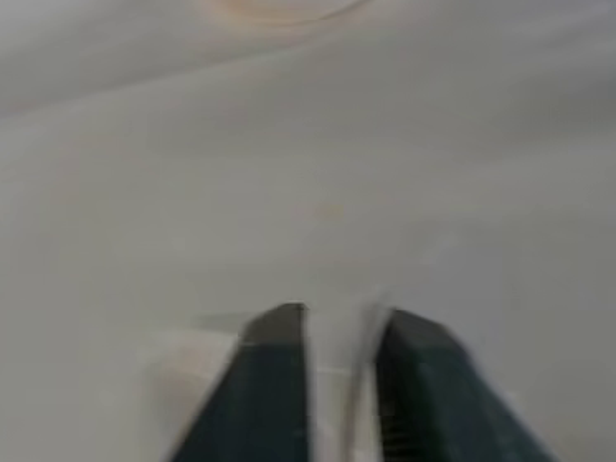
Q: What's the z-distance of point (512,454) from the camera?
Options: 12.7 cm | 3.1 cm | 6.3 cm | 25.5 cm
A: 6.3 cm
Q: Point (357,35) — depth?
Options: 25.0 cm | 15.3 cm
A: 25.0 cm
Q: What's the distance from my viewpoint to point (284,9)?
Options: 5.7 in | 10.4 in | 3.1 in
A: 10.4 in
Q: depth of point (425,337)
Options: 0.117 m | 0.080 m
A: 0.080 m
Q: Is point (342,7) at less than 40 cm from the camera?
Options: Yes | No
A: Yes
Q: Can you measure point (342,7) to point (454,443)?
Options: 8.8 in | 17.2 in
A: 8.8 in
